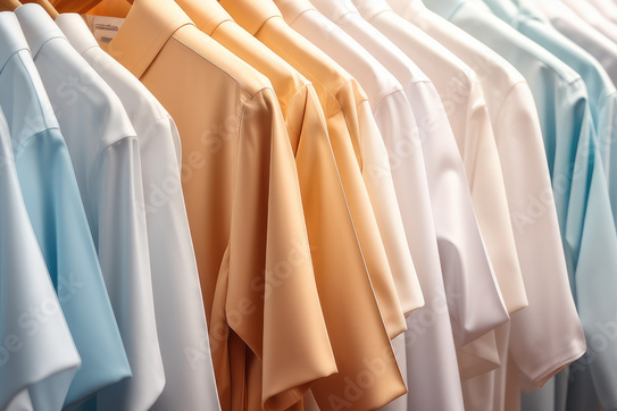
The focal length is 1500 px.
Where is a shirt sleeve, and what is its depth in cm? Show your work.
Location: (536, 245)
Edges: (516, 84), (552, 375)
Apparent size = √((552 - 516)² + (375 - 84)²) = 293 px
True size ≈ 26.7 cm
Distance = focal length · true size / apparent size = 1500 · 26.7 / 293 = 136.7 cm
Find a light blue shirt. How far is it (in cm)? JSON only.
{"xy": [609, 157], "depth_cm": 143.2}
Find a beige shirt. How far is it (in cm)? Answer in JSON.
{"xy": [341, 123], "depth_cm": 122.9}
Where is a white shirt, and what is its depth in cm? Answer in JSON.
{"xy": [441, 185], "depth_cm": 130.4}
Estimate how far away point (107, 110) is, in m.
1.12
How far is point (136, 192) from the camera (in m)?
1.12
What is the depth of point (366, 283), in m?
1.19
